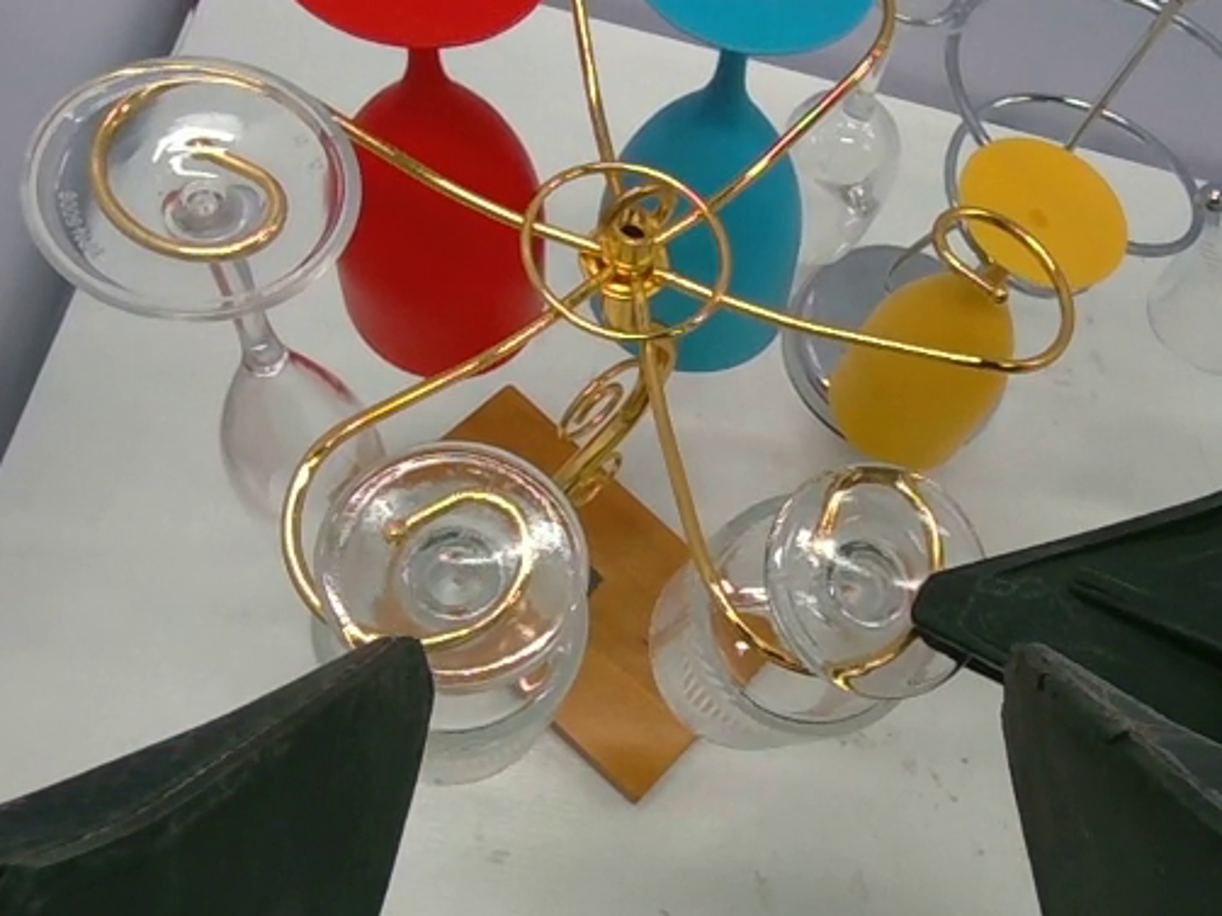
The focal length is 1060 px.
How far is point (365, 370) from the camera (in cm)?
59.8
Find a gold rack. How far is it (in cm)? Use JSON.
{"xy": [659, 210], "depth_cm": 27.7}
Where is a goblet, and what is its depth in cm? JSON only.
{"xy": [185, 161], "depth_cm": 24.1}
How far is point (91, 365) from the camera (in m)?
0.57
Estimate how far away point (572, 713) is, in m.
0.54
